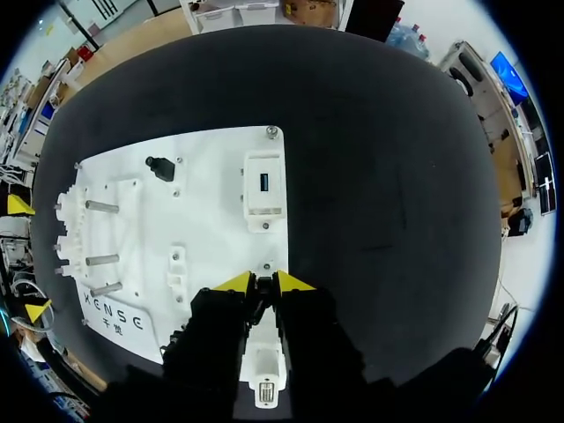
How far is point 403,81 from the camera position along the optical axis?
0.550ft

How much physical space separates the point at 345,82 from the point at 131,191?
0.833ft

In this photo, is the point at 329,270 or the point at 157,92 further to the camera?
the point at 157,92

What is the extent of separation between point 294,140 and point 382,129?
0.318 feet

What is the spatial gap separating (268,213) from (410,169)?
153 millimetres

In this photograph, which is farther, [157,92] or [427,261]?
[157,92]

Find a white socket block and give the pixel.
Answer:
(263, 374)

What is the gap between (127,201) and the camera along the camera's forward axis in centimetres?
14.3

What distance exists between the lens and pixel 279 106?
16.2 cm

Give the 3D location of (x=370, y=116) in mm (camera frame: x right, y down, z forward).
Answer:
(102, -93, 159)

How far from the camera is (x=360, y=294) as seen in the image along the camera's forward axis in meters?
0.14

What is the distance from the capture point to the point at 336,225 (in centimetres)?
14.5

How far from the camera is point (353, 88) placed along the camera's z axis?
164 millimetres

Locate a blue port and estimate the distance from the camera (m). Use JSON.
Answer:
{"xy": [265, 185], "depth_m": 0.123}

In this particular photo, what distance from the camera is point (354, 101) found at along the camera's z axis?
161 millimetres

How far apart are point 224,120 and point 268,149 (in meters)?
0.06

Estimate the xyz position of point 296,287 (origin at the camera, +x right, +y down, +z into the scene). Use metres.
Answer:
(0.012, 0.040, 0.084)

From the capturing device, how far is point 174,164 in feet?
0.49
